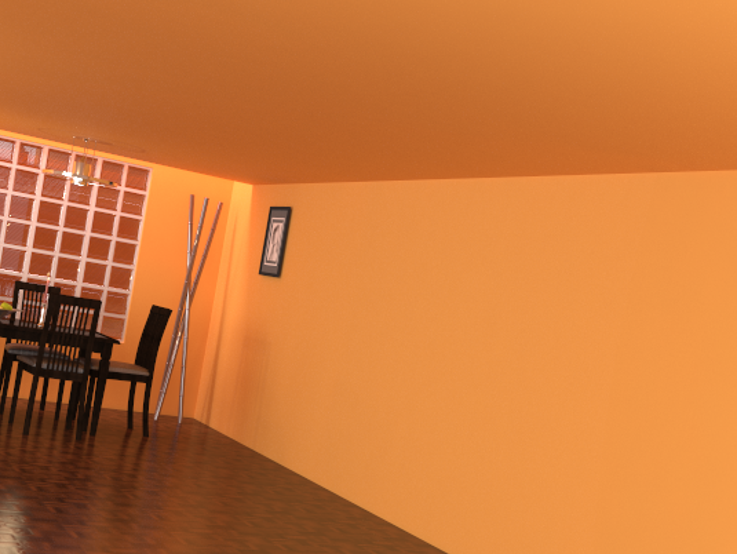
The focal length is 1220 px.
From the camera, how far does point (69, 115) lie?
635 centimetres

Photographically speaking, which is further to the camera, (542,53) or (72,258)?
(72,258)

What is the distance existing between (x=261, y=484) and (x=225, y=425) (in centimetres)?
191

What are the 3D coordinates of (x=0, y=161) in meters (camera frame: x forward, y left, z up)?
(8.38, 2.42, 0.75)

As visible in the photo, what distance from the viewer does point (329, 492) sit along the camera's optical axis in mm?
6601

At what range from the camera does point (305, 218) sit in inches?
302

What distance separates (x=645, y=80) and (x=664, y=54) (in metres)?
0.30

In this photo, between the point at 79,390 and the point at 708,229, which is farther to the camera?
the point at 79,390

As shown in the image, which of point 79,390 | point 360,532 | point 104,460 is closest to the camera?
point 360,532

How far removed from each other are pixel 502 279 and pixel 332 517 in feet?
4.78

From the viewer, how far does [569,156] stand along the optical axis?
179 inches

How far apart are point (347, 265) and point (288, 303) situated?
0.85 metres

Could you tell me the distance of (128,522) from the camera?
5.00m

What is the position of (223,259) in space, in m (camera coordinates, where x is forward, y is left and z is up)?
(8.96, 1.04, 0.12)

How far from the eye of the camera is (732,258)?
13.3 feet

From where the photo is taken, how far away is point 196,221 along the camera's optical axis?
8.94 m

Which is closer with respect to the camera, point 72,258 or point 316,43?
point 316,43

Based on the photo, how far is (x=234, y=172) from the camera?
794 centimetres

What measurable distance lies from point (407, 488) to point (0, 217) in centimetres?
391

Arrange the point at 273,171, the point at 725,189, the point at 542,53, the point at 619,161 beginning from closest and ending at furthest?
the point at 542,53 → the point at 725,189 → the point at 619,161 → the point at 273,171

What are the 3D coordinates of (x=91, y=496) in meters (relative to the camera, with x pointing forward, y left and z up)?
(5.43, 1.21, -0.97)

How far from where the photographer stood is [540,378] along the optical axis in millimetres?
4988

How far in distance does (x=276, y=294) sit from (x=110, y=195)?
1.58m
